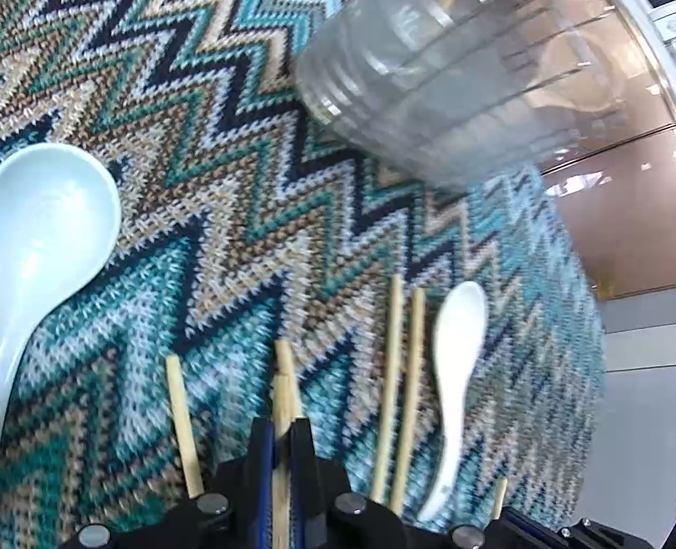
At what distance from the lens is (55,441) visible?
0.090 meters

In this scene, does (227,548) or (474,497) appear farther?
(474,497)

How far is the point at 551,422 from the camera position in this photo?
282mm

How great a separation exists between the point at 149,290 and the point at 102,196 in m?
0.039

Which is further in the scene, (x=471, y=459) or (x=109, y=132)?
(x=471, y=459)

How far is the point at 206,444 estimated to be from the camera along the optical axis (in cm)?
12.2

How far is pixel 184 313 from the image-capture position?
0.425ft

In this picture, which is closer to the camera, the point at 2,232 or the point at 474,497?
the point at 2,232

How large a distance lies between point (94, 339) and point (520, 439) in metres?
0.279

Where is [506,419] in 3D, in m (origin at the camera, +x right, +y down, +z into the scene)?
(0.122, 0.097, 0.237)

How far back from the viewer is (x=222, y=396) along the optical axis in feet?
0.427

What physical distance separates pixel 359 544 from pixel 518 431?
229mm

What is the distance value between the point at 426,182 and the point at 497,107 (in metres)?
0.081

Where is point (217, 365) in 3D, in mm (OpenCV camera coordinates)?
(-44, 33, 132)

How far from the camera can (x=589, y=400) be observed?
14.02 inches

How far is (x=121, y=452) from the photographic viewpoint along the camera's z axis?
0.103 meters

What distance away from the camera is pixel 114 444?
10.2cm

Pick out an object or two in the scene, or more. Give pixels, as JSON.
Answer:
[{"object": "clear holder", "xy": [442, 84]}]
